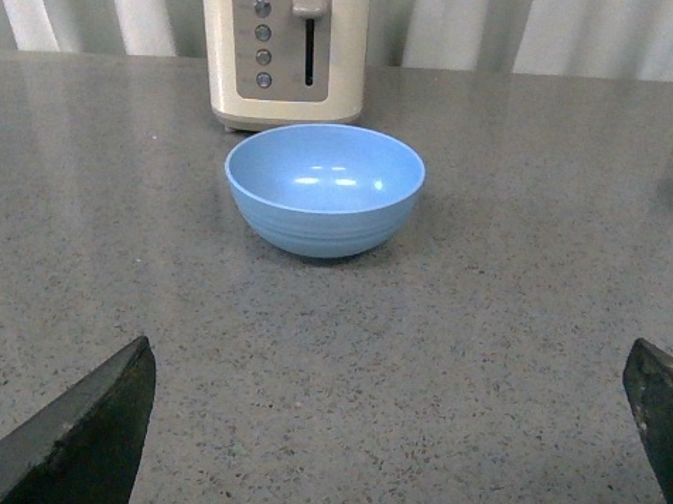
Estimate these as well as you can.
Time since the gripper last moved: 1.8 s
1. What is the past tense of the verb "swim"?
Swam
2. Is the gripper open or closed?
The gripper is open, with its two dark fingers wide apart.
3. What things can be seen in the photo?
A blue bowl, a cream toaster with a metallic panel, a speckled grey countertop, a pale curtain-like backdrop and two dark gripper fingers are in view.
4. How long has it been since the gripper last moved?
It has been 1.8 seconds since the gripper last moved.
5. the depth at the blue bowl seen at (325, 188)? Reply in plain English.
That's 44.2 centimetres.
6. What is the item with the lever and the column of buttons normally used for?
It is normally used for browning slices of bread.
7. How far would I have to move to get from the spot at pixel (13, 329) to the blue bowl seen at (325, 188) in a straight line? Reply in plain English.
It's about 23.5 centimetres.
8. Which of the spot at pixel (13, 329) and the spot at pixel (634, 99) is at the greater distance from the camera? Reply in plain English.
Looks like the spot at pixel (634, 99).
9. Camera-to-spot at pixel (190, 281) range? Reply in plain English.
That's 35.7 centimetres.
